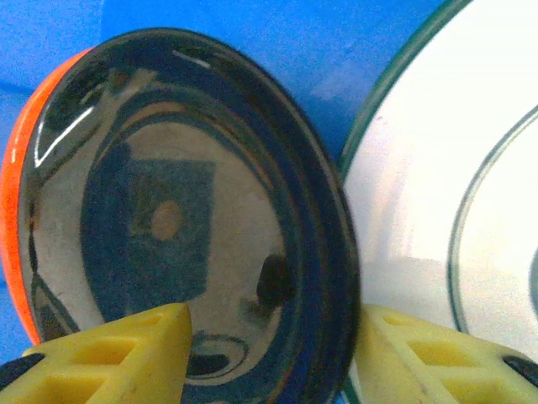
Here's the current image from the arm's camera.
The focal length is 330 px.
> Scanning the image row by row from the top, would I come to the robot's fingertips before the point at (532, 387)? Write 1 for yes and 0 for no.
1.
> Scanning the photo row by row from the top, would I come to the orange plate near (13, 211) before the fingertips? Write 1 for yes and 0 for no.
1.
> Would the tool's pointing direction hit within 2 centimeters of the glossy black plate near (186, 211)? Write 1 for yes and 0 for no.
0
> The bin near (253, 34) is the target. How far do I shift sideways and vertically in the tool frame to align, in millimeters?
Left: 8 millimeters, up: 73 millimeters.
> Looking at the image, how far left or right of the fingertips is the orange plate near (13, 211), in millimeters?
Left: 112 millimeters.
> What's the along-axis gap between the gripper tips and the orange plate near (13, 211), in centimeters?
Around 5.5 centimeters.
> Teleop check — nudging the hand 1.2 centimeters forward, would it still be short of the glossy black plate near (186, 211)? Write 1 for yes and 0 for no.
1
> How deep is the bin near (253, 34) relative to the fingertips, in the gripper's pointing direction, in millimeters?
Around 90 millimeters.
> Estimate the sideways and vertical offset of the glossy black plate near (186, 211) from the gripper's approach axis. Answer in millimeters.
Left: 28 millimeters, up: 21 millimeters.
